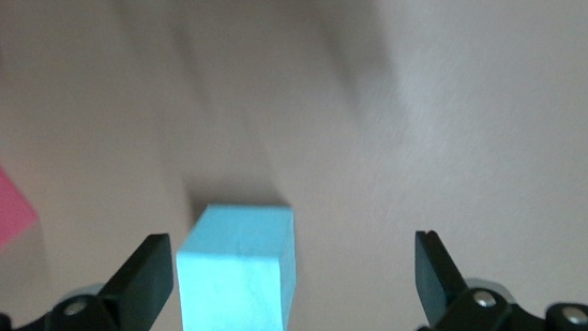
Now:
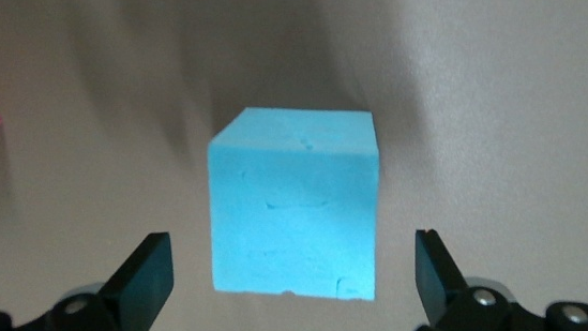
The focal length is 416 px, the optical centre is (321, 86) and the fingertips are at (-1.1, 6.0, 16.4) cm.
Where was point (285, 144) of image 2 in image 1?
[225, 248]
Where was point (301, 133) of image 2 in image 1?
[238, 235]
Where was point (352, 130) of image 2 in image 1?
[272, 232]
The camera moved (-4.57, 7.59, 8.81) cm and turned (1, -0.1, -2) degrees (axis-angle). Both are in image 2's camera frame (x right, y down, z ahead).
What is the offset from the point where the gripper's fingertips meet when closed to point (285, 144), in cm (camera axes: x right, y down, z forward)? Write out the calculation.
Same point in image 1: (225, 248)
Lens distortion: small
With the camera's turn undone = (225, 248) rotated by (-1, 0.1, 2) degrees = (219, 253)
Shift in y = 253 - 144 = 109 px
Pixels from centre = 253 - 86 = 167 px
Depth = (focal length * move down - pixels from centre * move ahead) / shift = (416 * 7.59 - 167 * 8.81) / 109 = (3157.44 - 1471.27) / 109 = 1686.17 / 109 = 15.5 cm
Right of the camera = (x - centre x) * depth / focal length = (285 - 321) * 15.5 / 416 = -1.3 cm
Down from the camera = (y - centre y) * depth / focal length = (144 - 86) * 15.5 / 416 = 2.2 cm
From the fingertips = (right, down, depth) - fingertips = (-1.3, 2.2, 15.5) - (-1.1, 6.0, 16.4) = (-0.2, -3.8, -0.9) cm
Is that point where the fingertips would close? no
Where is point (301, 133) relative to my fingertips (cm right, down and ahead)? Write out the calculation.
Same point in image 1: (238, 235)
Lens distortion: small
With the camera's turn undone = (238, 235) rotated by (-1, 0.1, 2) degrees = (233, 240)
Shift in y = 240 - 133 = 107 px
Pixels from centre = 240 - 86 = 154 px
Depth = (focal length * move down - pixels from centre * move ahead) / shift = (416 * 7.59 - 154 * 8.81) / 107 = (3157.44 - 1356.74) / 107 = 1800.7 / 107 = 16.8 cm
Right of the camera = (x - centre x) * depth / focal length = (301 - 321) * 16.8 / 416 = -0.8 cm
Down from the camera = (y - centre y) * depth / focal length = (133 - 86) * 16.8 / 416 = 1.9 cm
From the fingertips = (right, down, depth) - fingertips = (-0.8, 1.9, 16.8) - (-1.1, 6.0, 16.4) = (0.3, -4.1, 0.4) cm
Is that point where the fingertips would close? no
